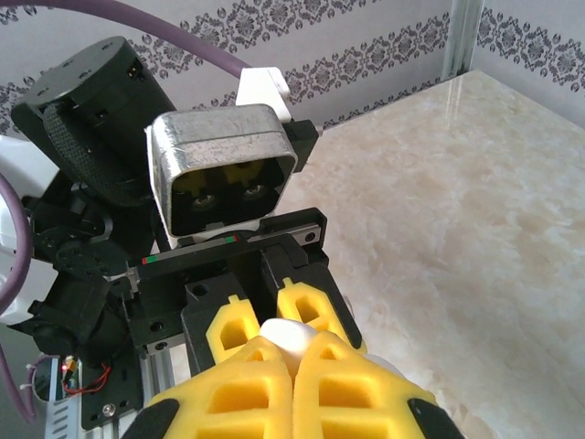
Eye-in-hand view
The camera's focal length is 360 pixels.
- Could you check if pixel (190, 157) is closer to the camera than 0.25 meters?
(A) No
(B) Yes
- B
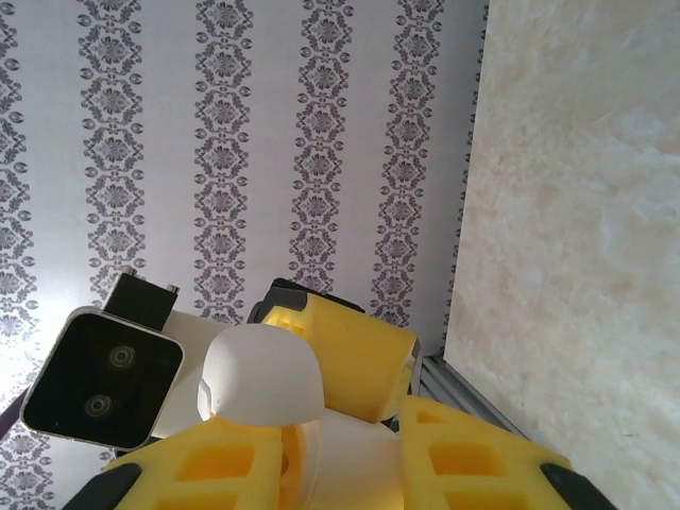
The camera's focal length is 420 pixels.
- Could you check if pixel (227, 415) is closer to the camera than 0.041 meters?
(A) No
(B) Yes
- A
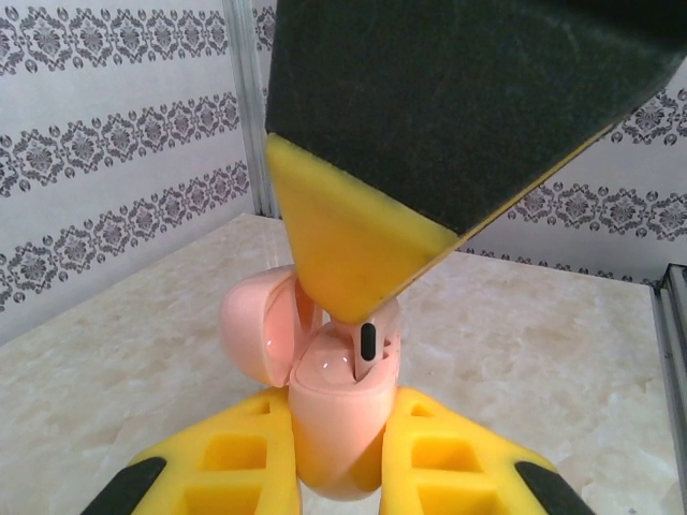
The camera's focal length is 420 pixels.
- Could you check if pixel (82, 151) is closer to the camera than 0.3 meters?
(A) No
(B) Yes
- A
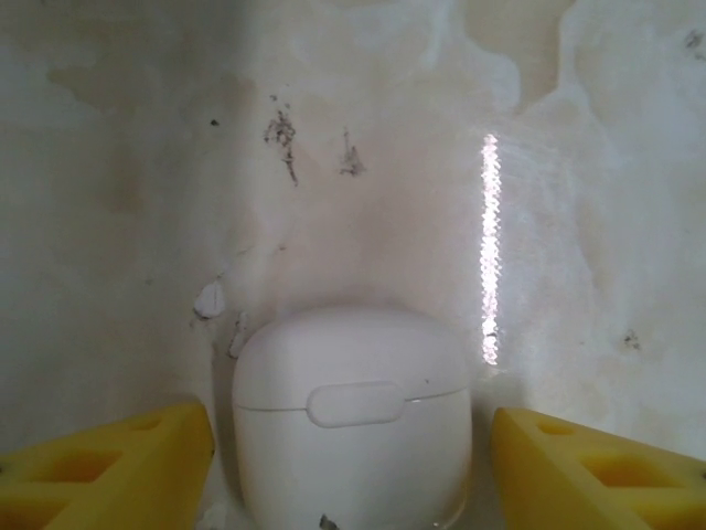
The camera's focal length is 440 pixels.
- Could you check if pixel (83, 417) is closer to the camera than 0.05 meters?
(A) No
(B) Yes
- A
